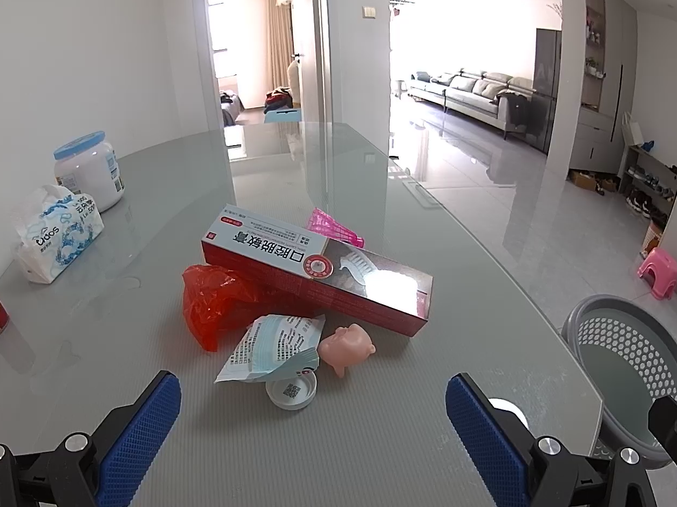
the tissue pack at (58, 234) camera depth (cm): 39
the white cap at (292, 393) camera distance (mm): 252
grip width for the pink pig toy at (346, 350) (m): 0.04
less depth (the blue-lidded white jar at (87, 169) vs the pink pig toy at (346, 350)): pink pig toy
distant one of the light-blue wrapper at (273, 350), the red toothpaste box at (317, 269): red toothpaste box
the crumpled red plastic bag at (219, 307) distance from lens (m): 0.27
